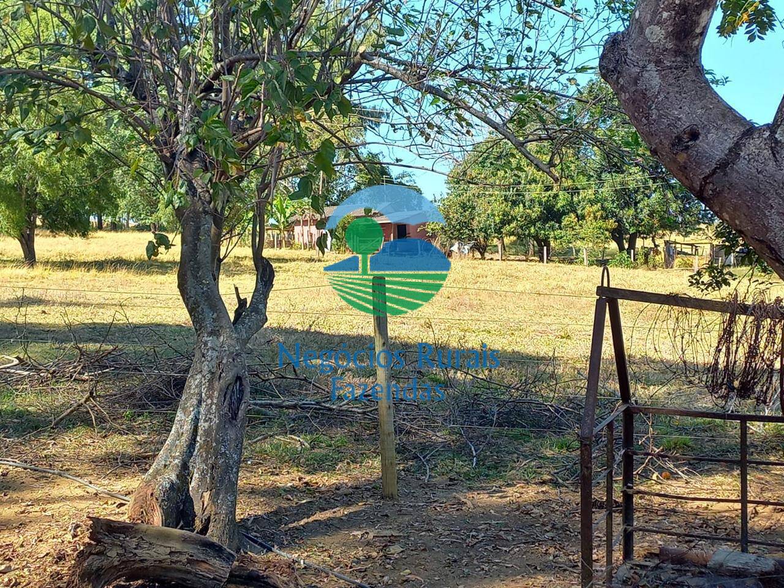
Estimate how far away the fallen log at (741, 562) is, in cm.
364.1
